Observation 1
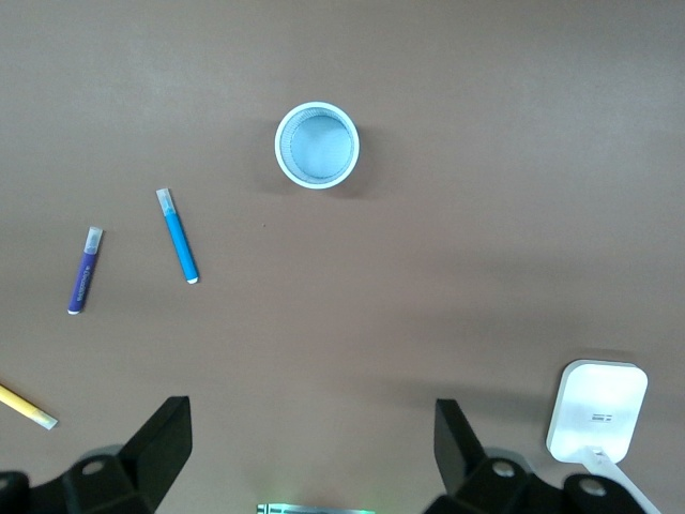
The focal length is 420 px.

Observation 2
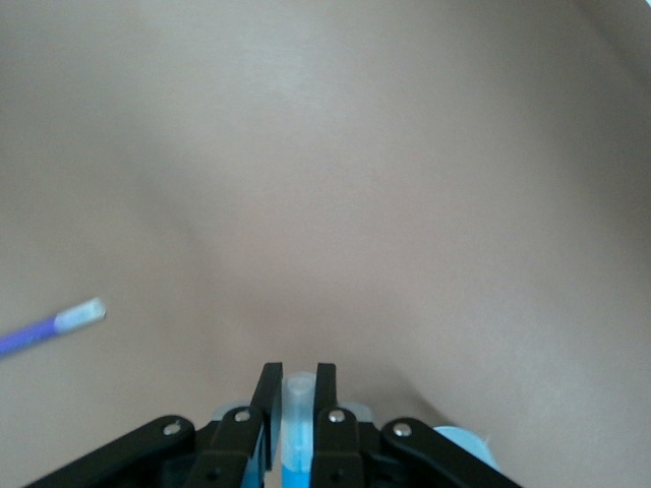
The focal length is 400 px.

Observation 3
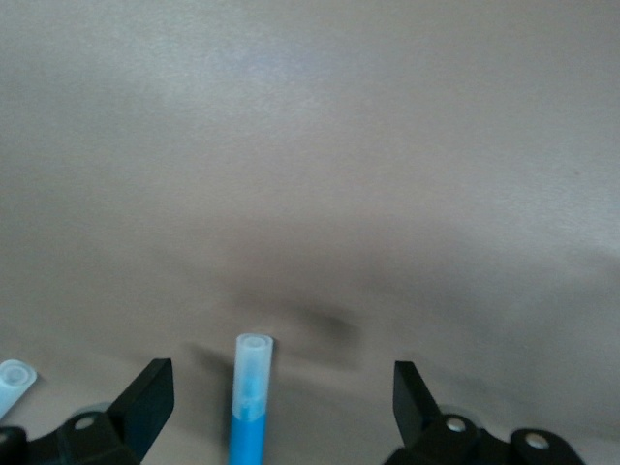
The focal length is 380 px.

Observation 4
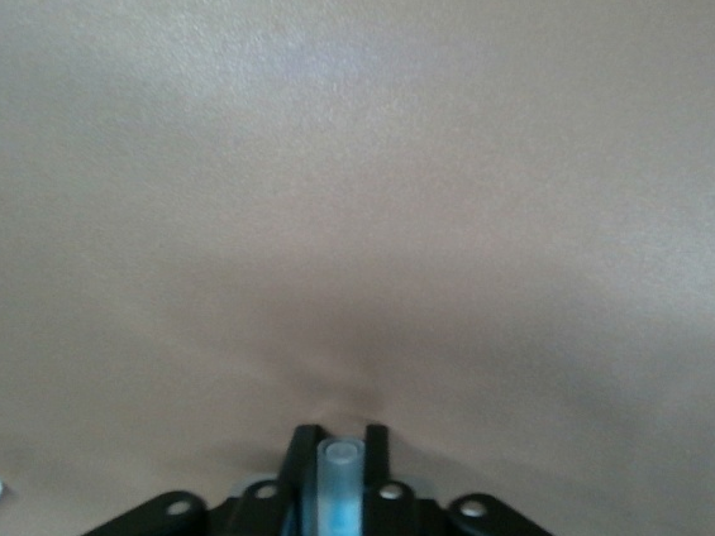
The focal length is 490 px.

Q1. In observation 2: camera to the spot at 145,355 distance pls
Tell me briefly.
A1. Depth: 33.3 centimetres.

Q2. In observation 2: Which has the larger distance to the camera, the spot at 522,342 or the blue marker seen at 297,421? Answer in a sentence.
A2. The farther one is the spot at 522,342.

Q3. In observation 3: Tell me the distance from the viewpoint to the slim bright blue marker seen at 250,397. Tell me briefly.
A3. 16.7 centimetres, roughly.

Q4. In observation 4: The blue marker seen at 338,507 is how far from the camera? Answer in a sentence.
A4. I'd say 14.0 centimetres.

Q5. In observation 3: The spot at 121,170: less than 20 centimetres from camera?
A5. yes

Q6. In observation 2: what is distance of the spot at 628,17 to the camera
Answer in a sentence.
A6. The depth is 30.2 centimetres.

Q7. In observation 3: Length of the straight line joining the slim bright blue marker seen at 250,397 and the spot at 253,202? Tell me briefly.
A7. Best guess: 8.7 centimetres.

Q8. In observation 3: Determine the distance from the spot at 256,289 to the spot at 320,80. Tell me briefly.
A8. About 9.1 centimetres.

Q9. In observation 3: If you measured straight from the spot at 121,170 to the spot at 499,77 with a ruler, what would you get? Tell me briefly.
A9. About 15.9 centimetres apart.

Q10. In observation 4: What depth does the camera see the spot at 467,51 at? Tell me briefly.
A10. Somewhere near 13.8 centimetres.

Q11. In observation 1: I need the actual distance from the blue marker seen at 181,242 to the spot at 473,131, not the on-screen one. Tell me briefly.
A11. Approximately 41.2 centimetres.

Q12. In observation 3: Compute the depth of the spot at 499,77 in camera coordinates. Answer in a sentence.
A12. I'd say 14.8 centimetres.

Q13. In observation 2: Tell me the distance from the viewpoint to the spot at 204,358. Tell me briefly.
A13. 33.2 centimetres.

